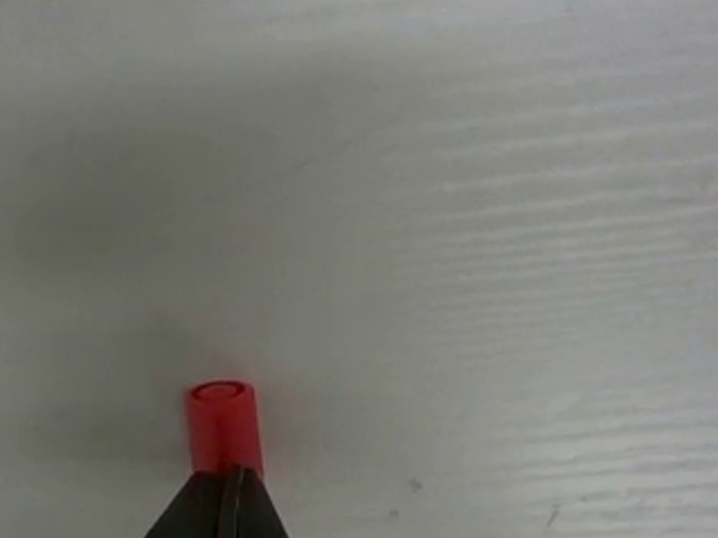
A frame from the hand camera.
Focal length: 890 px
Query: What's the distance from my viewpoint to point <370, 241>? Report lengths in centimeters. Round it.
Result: Approximately 15 cm
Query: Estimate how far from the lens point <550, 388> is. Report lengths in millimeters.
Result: Approximately 157 mm
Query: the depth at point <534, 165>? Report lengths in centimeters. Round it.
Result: Approximately 15 cm
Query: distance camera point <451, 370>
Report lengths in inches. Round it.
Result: Approximately 6 in
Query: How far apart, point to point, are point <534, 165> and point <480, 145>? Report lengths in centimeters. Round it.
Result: Approximately 1 cm
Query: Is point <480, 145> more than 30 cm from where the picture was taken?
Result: No
